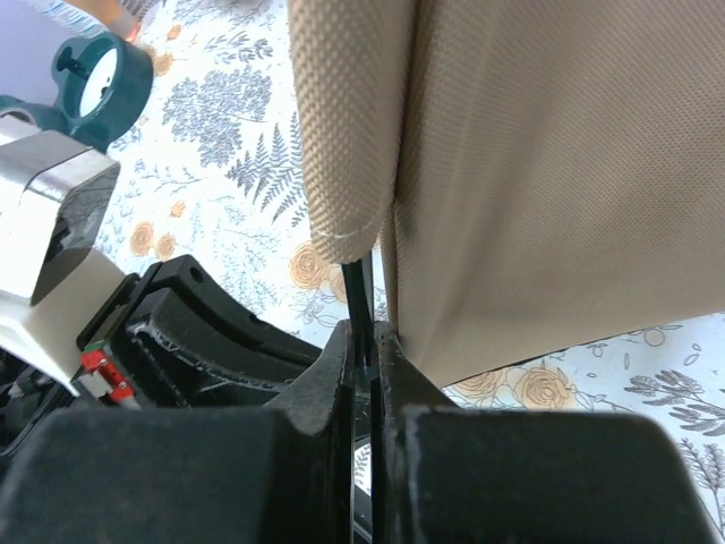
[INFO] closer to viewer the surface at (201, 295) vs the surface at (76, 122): the surface at (201, 295)
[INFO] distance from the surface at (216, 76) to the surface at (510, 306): 0.402 m
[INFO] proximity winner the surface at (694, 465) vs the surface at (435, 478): the surface at (435, 478)
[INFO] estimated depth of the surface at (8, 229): 0.120 m
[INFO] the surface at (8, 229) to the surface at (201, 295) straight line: 0.067 m
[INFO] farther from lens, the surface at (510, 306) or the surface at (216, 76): the surface at (216, 76)
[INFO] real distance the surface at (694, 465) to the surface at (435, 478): 0.253 m
